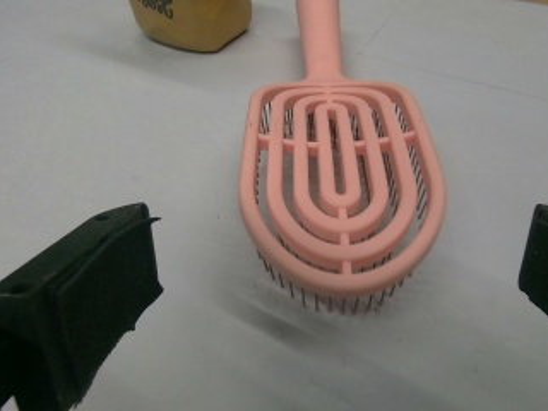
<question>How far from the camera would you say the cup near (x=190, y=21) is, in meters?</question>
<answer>0.244 m from the camera.</answer>
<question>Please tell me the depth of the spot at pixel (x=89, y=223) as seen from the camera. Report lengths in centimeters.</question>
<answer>Around 8.0 cm.</answer>
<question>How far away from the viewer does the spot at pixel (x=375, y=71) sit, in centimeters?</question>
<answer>Roughly 23.9 cm.</answer>
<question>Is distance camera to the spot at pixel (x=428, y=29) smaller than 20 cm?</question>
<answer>No.</answer>
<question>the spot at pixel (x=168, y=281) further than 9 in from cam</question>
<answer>No.</answer>
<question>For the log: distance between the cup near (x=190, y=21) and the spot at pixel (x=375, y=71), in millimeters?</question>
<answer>About 124 mm apart.</answer>
